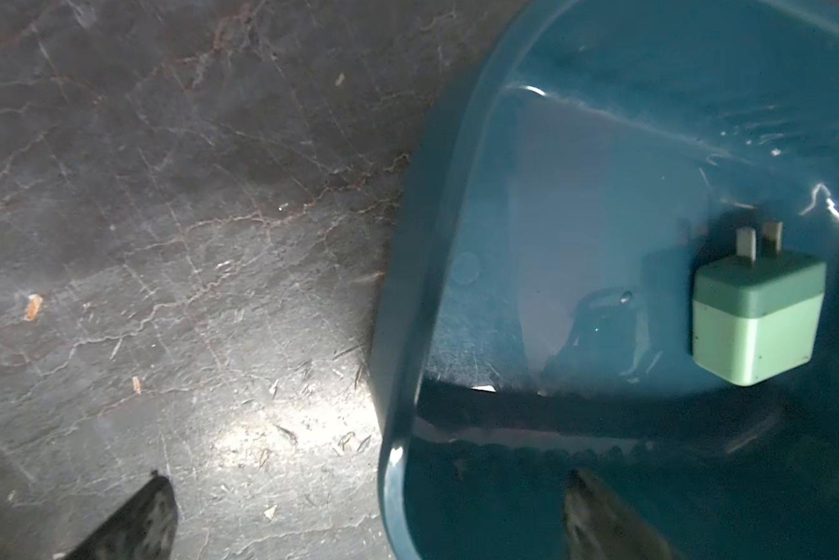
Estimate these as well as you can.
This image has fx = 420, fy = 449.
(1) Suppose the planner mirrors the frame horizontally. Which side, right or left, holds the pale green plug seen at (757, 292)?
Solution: left
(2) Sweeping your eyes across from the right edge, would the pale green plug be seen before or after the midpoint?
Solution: before
